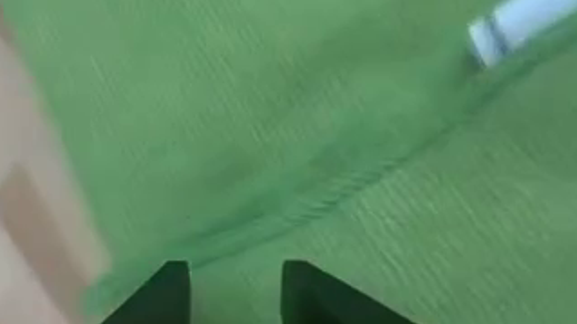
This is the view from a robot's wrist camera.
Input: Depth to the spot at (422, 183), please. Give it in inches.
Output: 5.5
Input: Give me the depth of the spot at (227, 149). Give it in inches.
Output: 5.9
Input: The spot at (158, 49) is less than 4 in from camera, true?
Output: No
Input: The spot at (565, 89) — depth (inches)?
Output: 5.5
